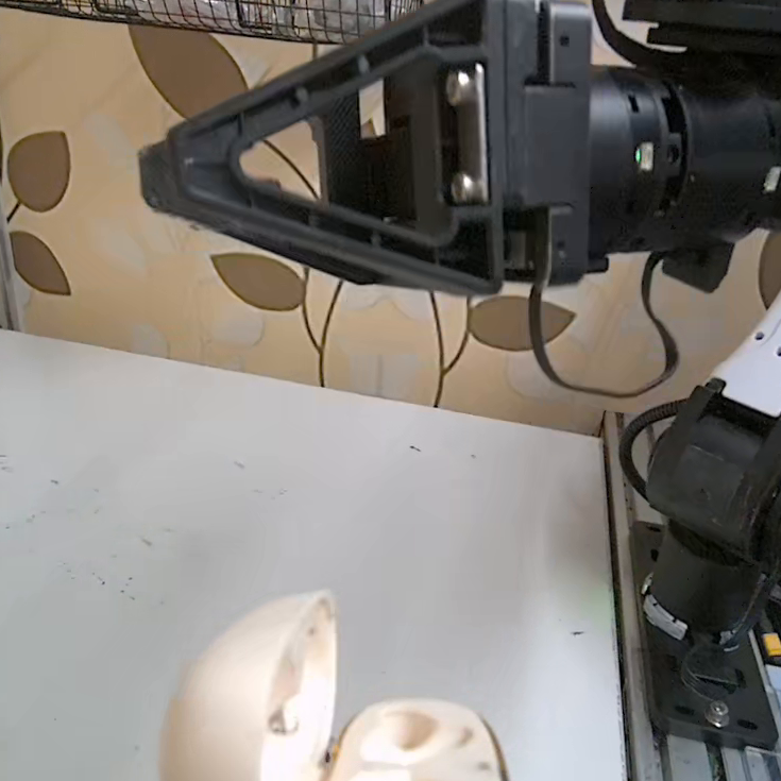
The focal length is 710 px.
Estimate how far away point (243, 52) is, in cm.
68.6
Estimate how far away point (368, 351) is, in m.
0.79
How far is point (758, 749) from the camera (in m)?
0.39
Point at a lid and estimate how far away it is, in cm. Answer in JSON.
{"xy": [256, 696], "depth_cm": 7.7}
